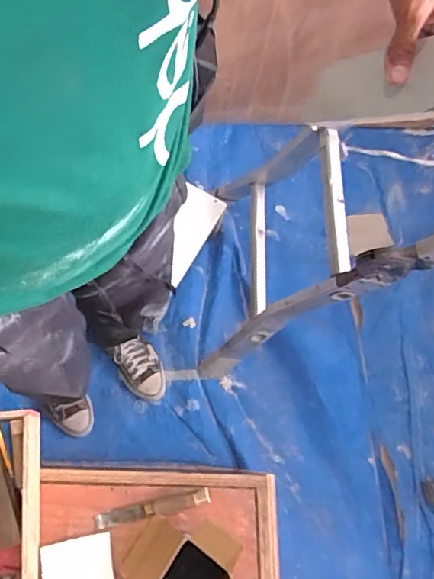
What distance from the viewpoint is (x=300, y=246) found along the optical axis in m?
1.488

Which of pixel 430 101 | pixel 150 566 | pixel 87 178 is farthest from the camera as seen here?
pixel 150 566

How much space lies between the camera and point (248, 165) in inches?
60.96

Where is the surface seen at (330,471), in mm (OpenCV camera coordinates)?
(268, 436, 1314)

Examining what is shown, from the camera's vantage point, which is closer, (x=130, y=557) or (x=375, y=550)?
(x=130, y=557)

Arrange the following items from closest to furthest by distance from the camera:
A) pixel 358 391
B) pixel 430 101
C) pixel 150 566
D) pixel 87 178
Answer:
1. pixel 87 178
2. pixel 430 101
3. pixel 150 566
4. pixel 358 391

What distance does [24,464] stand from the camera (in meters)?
0.868

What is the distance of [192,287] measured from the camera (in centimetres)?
141.9

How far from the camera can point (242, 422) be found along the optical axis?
4.369 feet

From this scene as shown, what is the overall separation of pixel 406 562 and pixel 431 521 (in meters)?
0.107

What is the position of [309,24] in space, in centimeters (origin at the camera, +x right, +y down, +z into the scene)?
(22.3, -64.8, 124.0)

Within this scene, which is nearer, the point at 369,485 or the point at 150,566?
the point at 150,566

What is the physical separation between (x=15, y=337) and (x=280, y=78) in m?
1.145

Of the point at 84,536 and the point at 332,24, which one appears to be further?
the point at 332,24

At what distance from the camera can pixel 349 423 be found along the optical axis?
4.272ft

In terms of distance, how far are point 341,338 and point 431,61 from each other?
976mm

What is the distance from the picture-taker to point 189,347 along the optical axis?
1.376 metres

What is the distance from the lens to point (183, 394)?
133.7 centimetres

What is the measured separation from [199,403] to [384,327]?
0.540m

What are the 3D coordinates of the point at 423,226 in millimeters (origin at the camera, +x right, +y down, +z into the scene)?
(579, -182, 1520)

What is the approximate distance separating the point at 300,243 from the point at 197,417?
1.850 ft

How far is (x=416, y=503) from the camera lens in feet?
4.249

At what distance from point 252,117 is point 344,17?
0.468 m
